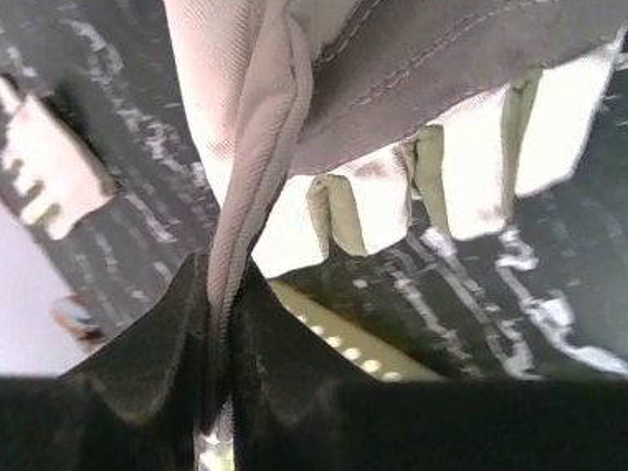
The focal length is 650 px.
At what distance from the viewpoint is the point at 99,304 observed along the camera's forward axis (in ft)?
2.773

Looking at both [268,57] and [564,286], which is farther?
[564,286]

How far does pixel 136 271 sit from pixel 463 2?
0.575 m

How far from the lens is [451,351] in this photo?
1.254 ft

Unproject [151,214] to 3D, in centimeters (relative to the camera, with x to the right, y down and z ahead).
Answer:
(-14.6, -1.9, 57.1)

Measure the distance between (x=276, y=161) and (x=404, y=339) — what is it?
315mm

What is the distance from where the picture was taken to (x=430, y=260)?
1.157 feet

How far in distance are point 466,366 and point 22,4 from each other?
1.508ft

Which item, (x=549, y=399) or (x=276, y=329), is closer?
(x=549, y=399)

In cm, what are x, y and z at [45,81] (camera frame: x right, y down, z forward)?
(-25.4, -14.5, 57.9)

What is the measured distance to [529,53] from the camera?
0.169 metres

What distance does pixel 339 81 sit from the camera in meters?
0.154

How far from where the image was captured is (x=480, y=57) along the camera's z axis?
166 mm

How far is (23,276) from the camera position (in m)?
0.943

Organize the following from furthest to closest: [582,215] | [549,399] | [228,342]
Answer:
[582,215] > [228,342] > [549,399]

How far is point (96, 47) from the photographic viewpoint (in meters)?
0.475

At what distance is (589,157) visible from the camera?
0.259 m

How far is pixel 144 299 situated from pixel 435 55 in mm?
595

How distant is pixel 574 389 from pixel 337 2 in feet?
0.380

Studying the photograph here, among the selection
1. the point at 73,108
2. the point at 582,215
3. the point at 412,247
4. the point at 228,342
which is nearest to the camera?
the point at 228,342

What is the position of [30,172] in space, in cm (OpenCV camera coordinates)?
(-32.9, -7.2, 71.9)

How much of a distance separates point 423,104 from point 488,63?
0.019 m
